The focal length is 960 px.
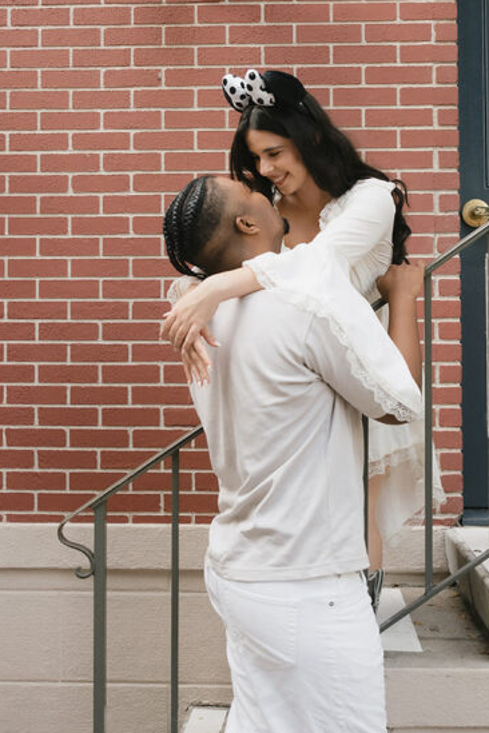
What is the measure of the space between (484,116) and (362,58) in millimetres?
576

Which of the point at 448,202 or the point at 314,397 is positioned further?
the point at 448,202

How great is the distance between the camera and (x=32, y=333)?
3.74 m

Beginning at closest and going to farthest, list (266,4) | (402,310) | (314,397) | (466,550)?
1. (314,397)
2. (402,310)
3. (466,550)
4. (266,4)

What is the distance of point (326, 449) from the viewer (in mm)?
2135

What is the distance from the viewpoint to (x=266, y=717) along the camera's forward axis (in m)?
2.20

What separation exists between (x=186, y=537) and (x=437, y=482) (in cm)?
112

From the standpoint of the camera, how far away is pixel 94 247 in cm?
371

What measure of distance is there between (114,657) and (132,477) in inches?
49.8

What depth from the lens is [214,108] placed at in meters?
3.66

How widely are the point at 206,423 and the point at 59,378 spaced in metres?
1.61

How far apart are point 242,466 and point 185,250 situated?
50 cm

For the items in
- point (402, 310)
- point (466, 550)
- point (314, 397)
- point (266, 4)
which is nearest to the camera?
point (314, 397)

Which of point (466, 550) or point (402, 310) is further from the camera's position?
point (466, 550)

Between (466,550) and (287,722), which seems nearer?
(287,722)

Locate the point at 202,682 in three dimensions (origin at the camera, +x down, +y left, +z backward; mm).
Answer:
(1194, 157, -3596)

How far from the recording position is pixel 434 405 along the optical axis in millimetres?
3562

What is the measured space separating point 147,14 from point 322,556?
2422 millimetres

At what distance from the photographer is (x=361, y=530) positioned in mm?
2238

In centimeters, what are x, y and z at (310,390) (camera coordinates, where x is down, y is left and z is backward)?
(5, -14, -208)

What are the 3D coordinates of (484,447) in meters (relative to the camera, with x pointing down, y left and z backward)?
(0.32, -0.95, -3.73)

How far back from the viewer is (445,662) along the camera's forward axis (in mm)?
2512

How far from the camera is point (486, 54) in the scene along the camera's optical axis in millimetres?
3811
